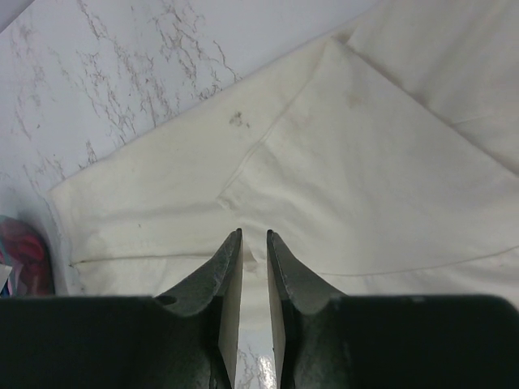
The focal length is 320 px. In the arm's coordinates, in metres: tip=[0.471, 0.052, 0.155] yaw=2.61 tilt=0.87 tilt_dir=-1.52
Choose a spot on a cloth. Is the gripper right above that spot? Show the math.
Cloth: pixel (366, 147)
Where the gripper would land: (346, 195)
Error right in the picture ~ 0.015 m
Error up in the picture ~ 0.040 m
Picture right, in the arm's axes = (cos(yaw), sin(yaw)) = (cos(2.61), sin(2.61)) = (-0.862, 0.507)
Picture up, in the arm's axes = (-sin(yaw), cos(yaw)) = (-0.507, -0.862)
Move = error right * picture right + error up * picture up = 0.015 * (-0.862, 0.507) + 0.040 * (-0.507, -0.862) = (-0.033, -0.027) m
Target = tip + move = (0.471, 0.052) + (-0.033, -0.027) = (0.438, 0.025) m
Distance to move = sqrt((-0.033)**2 + (-0.027)**2) = 0.043 m
Lined up (within 0.02 m)? 0.043 >= 0.02, so no
